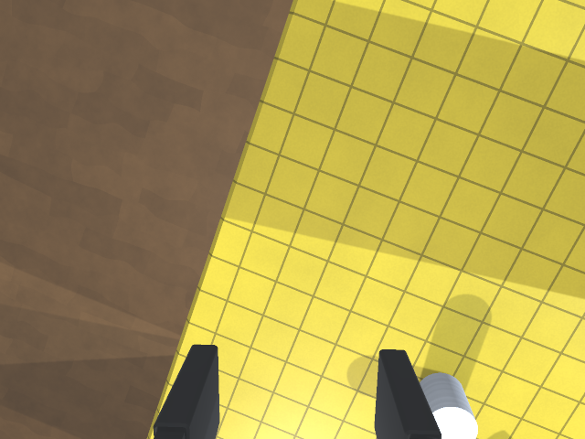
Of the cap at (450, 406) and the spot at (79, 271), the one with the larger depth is the spot at (79, 271).
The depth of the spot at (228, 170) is 1122 mm.
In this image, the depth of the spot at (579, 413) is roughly 186 mm.
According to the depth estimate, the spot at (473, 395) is 190 mm from the camera.
